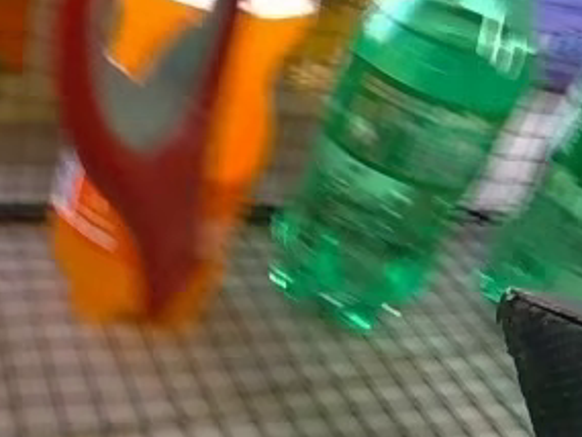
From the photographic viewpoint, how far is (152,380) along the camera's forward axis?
26.1 centimetres

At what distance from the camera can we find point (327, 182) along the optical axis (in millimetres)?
298

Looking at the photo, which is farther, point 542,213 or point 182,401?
point 542,213

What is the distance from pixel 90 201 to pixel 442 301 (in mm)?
174

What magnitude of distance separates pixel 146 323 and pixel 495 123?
136 mm

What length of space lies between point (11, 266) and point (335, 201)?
12.0cm

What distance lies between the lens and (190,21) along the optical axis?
21.3cm

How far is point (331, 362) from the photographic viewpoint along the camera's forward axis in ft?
0.982

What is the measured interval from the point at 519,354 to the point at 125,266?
16.6 centimetres

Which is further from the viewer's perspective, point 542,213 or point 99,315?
point 542,213

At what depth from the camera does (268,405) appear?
0.879ft

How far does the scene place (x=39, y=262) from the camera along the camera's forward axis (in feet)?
0.969

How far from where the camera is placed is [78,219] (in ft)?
0.839

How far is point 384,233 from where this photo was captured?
29.5 cm

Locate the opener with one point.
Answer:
(158, 74)

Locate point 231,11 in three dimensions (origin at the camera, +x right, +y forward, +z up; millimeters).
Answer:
(-15, 205, 52)

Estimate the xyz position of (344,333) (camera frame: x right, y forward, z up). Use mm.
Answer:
(20, 317, -44)
